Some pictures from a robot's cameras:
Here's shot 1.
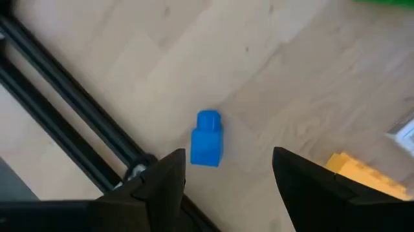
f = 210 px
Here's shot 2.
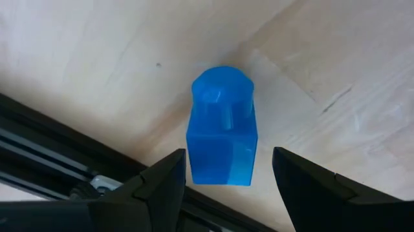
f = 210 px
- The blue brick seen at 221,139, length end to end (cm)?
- Best guess, 5.9cm.
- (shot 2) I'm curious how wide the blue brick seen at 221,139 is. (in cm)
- Somewhere near 3.1cm.
